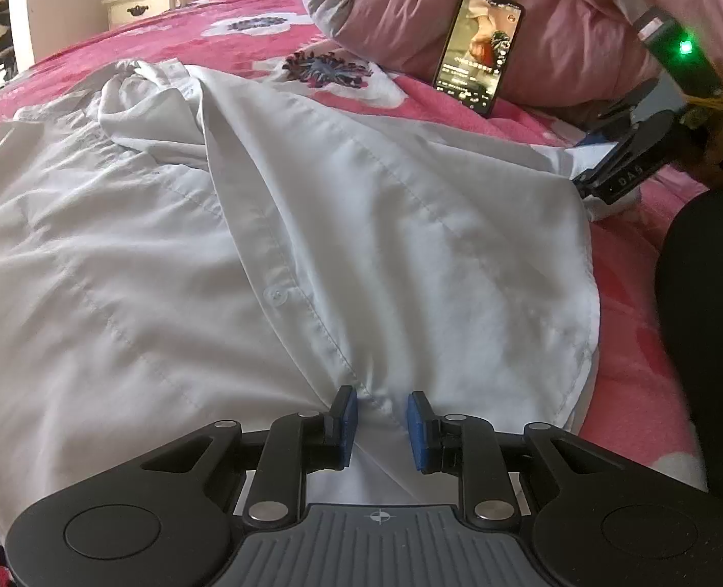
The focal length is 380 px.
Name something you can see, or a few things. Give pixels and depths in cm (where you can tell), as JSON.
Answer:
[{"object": "pink flowered bedspread", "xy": [217, 31], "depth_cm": 57.1}, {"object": "white button shirt", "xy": [289, 220], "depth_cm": 19.2}, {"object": "lit phone", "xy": [479, 49], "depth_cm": 35.8}, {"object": "dark-clothed leg", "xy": [722, 343]}, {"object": "pink quilt", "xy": [558, 31], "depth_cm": 32.4}, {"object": "white nightstand", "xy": [141, 3]}]

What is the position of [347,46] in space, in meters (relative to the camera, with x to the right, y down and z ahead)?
(-0.022, -0.315, 0.419)

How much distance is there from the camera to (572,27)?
314 mm

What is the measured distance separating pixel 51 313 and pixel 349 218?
16.9cm

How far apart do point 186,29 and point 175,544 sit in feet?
2.824

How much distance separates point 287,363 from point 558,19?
0.457 m

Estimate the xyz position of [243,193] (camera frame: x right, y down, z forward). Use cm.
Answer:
(-6.6, -5.6, 20.4)

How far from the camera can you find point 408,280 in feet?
0.602

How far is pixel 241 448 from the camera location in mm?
87

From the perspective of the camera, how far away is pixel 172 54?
18.56 inches

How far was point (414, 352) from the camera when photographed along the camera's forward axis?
16.7 cm

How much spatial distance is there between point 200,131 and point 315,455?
23.8 cm

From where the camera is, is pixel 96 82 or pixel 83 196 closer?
pixel 83 196

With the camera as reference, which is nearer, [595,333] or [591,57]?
[595,333]

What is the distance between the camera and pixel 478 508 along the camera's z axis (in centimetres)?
5.9

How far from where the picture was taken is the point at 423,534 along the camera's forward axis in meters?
0.055

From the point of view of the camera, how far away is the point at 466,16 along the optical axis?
0.343 metres

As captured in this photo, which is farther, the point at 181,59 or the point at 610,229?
the point at 181,59
